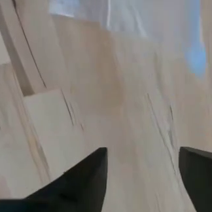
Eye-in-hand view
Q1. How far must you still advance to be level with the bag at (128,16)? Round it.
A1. ~11 centimetres

